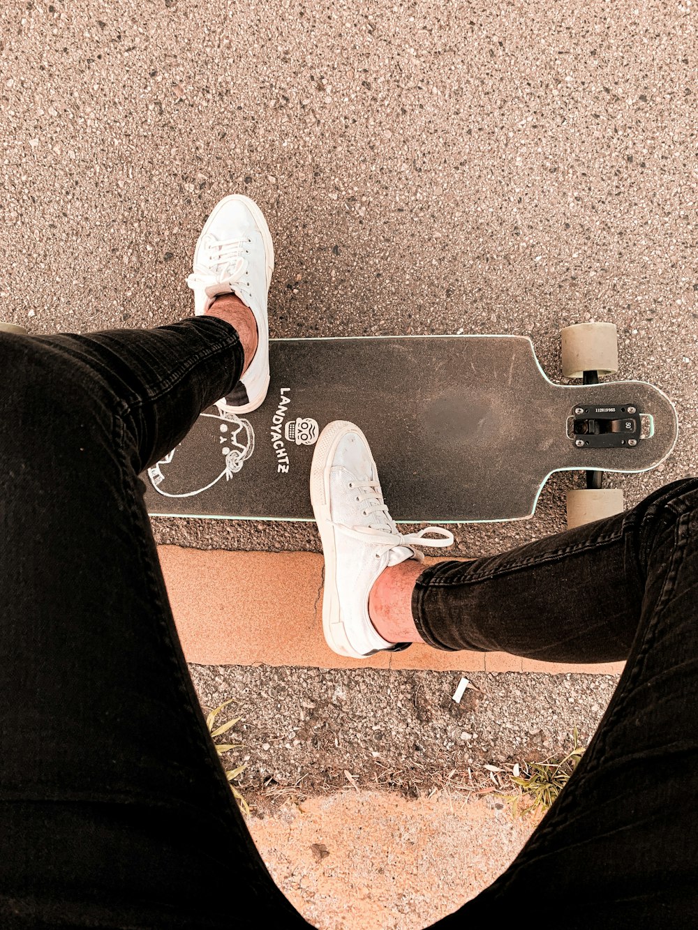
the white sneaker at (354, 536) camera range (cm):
83.0
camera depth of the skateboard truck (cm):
86.3
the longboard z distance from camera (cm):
88.0
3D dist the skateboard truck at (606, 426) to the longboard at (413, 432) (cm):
24.8
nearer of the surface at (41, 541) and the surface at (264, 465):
surface at (41, 541)
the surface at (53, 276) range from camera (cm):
92.5
